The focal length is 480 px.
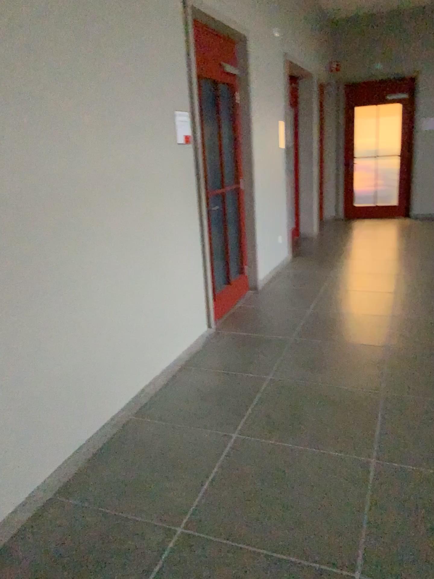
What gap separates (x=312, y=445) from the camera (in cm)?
239

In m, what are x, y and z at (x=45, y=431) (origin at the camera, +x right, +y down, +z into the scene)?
(-0.77, 0.67, 2.17)

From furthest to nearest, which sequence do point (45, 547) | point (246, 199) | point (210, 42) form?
1. point (246, 199)
2. point (210, 42)
3. point (45, 547)

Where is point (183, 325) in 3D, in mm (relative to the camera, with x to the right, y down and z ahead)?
(-241, 311, 3508)

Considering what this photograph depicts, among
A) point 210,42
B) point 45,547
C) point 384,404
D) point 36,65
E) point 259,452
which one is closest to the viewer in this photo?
point 45,547

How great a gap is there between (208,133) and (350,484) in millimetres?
2915

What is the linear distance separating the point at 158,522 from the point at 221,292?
257 centimetres

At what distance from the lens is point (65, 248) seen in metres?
2.25

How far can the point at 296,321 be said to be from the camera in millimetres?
4078

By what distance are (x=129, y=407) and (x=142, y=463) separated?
0.53 meters

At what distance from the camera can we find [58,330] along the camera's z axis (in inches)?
87.8

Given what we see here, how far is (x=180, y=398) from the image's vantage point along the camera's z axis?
2.93m

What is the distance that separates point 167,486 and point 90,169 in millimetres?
1555

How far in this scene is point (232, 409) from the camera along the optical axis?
2.77 m

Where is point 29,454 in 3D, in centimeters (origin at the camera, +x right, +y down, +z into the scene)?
(-81, 74, 208)

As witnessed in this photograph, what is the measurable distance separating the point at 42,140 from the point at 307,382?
2.05m

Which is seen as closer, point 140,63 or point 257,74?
point 140,63

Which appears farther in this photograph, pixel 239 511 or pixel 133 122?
pixel 133 122

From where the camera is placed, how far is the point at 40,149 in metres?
2.06

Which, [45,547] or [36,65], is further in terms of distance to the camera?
[36,65]

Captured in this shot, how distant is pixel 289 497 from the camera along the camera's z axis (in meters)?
2.05

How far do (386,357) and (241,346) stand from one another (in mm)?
1036

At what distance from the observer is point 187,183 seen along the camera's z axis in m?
3.46
